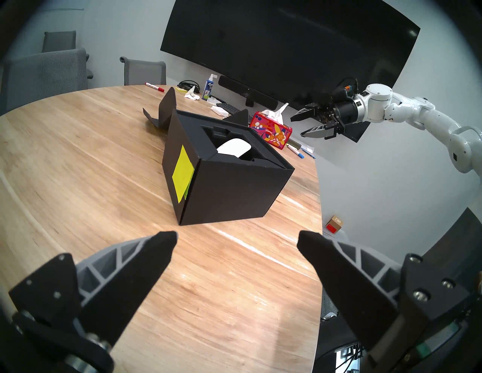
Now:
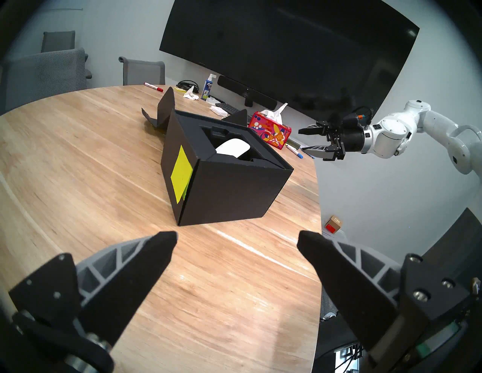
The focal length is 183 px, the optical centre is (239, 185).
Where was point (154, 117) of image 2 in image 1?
[156, 116]
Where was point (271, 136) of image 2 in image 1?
[271, 135]
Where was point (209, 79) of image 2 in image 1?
[210, 79]
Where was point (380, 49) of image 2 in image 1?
[381, 49]
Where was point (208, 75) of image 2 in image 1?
[209, 75]
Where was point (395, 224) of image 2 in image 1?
[396, 224]
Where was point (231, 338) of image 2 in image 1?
[232, 337]
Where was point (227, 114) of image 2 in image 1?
[228, 114]
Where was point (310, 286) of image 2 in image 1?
[311, 286]
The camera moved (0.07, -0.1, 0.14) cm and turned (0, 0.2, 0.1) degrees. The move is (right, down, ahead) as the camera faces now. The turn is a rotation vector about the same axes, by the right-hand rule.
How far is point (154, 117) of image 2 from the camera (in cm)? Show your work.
Match in image 1: (156, 116)
Lens distortion: small
Without the rotation = (156, 116) rotated by (0, -0.2, -0.1) degrees = (155, 116)
Shift in x = 155 − 154 = 1 px, too small to triangulate
Depth by eye ≈ 71.4 cm
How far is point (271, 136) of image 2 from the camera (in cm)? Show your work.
Match in image 1: (271, 135)
Lens distortion: small
Without the rotation = (271, 135) rotated by (0, -0.2, -0.1) degrees = (270, 135)
Shift in x = 270 − 271 = -1 px, too small to triangulate
Depth by eye ≈ 100.8 cm
